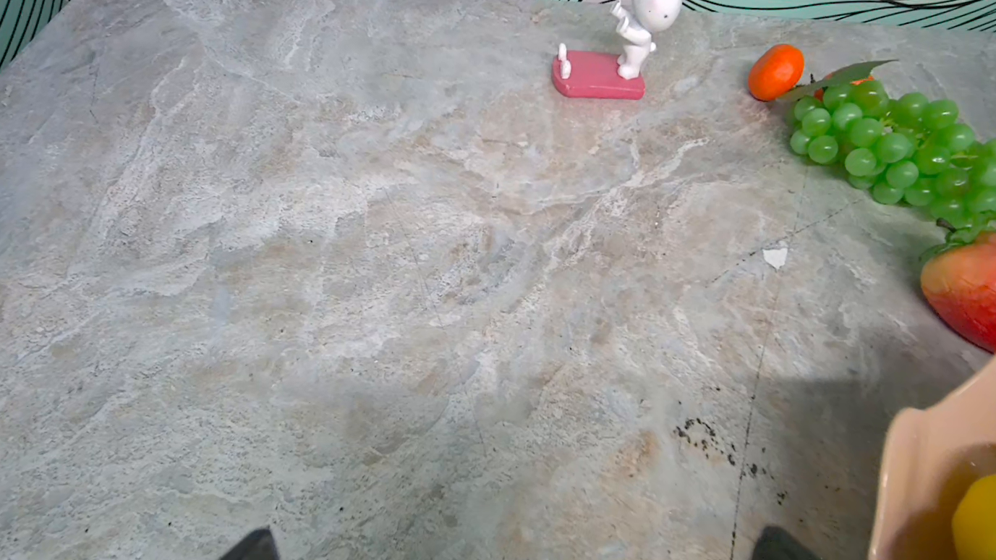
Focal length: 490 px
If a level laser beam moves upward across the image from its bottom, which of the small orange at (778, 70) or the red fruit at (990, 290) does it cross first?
the red fruit
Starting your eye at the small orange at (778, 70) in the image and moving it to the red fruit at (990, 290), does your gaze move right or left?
right
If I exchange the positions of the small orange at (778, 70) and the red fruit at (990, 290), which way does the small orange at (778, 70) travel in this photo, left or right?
right
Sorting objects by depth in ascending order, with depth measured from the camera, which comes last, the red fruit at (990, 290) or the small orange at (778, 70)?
the small orange
